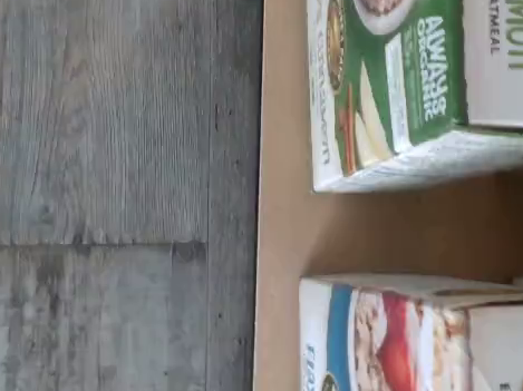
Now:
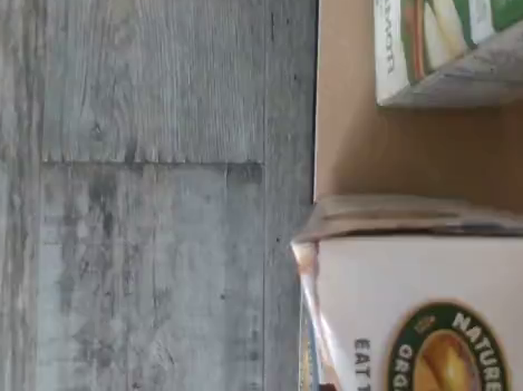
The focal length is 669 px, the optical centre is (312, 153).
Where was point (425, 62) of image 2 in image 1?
[356, 160]
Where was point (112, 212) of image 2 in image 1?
[58, 293]
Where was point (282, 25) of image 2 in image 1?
[225, 115]
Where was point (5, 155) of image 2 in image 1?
out of view
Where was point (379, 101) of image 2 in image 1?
[316, 188]
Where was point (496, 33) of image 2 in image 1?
[413, 147]
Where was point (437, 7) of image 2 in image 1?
[366, 117]
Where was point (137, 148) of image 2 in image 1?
[85, 231]
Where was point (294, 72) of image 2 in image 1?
[236, 159]
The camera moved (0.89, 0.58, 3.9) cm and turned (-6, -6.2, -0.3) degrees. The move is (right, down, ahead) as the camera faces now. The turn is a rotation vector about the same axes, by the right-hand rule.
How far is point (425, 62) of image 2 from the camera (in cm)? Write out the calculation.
Match in image 1: (356, 160)
Lens distortion: small
Without the rotation = (356, 160) rotated by (6, 6.2, 0.3) degrees = (430, 90)
Parallax in y = 90 − 62 = 28 px
Pixels from centre = 90 − 153 = -63 px
Depth = (focal length × move down − pixels from centre × move ahead) / parallax = (669 × 0.58 − (-63) × 3.9) / 28 = (388.02 − (-245.7)) / 28 = 633.72 / 28 = 22.6 cm
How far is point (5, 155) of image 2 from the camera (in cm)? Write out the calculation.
Match in image 1: out of view, so can't triangulate
Depth by eye ≈ 40.3 cm
